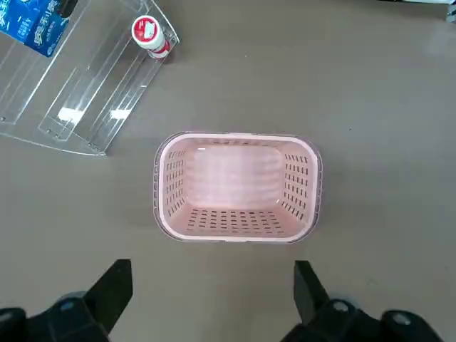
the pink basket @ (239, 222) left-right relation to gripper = right
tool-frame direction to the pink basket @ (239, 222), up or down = down
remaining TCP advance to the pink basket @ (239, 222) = 42.9 centimeters
